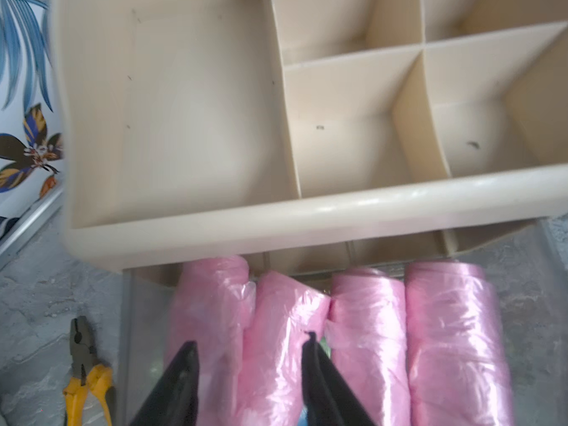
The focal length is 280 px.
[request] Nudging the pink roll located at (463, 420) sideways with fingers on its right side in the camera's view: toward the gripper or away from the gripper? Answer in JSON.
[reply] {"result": "toward the gripper"}
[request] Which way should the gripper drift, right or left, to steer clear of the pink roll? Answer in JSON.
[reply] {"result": "left"}
